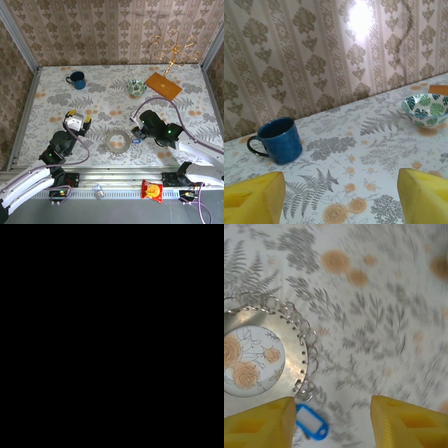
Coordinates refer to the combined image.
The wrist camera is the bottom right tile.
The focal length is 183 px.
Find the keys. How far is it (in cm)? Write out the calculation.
Location: (311, 423)
Endpoints: (302, 430), (317, 413)
Span in pixels = sqrt((317 - 302)^2 + (430 - 413)^2) = 23 px
Real span: about 2.5 cm
Distance = focal length * real span / span in pixels = 183 * 2.5 / 23 = 19.9 cm
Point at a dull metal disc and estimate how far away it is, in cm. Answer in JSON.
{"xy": [291, 350], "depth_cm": 22.7}
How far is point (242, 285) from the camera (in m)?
0.245
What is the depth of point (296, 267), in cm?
26.2
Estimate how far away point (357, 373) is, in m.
0.227
